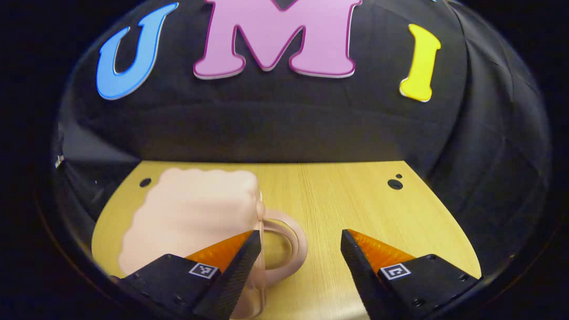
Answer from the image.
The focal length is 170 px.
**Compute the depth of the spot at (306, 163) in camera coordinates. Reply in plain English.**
Depth: 21.9 inches.

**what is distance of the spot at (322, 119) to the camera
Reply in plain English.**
16.7 inches, roughly.

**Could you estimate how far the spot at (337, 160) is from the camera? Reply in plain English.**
I'd estimate 21.4 inches.

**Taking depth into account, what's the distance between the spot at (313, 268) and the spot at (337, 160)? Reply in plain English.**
~15.5 inches

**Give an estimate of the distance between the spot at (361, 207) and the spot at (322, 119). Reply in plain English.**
11.0 inches or so.

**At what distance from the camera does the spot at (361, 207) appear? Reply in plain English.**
Around 15.2 inches.

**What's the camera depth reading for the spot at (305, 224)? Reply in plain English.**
Estimated at 13.8 inches.

